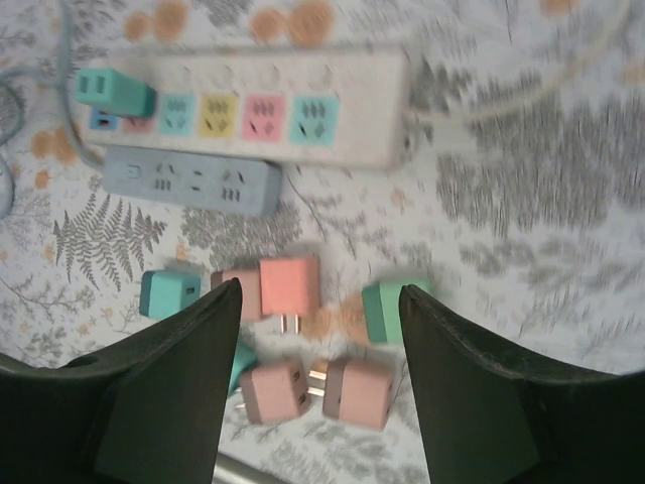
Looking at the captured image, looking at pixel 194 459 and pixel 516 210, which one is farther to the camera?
pixel 516 210

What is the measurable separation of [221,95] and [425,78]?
15.7 cm

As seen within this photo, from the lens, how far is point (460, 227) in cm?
27.5

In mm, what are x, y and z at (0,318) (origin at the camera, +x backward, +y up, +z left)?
(-465, -92, 384)

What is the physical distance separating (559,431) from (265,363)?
0.30 meters

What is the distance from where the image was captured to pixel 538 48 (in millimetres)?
257

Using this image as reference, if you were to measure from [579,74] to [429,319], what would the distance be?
23.4 cm

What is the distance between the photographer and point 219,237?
1.147ft

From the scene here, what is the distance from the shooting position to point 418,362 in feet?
0.38

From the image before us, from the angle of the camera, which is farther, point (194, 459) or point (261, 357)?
point (261, 357)

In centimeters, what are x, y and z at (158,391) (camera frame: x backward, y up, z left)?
(-7.6, -2.9, 3.2)

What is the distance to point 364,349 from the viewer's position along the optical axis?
0.987 feet

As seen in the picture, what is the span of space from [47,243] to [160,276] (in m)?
0.19

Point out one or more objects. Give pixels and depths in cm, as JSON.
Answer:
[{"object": "white socket strip", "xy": [333, 76], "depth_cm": 27.7}, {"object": "teal plug", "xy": [113, 93], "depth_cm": 29.7}, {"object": "grey-blue power strip", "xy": [191, 179], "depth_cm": 32.6}]

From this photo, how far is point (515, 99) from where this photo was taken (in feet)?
0.86

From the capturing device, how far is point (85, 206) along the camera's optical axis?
41.2cm

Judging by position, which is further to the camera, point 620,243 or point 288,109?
point 288,109

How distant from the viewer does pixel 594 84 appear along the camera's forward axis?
0.25m
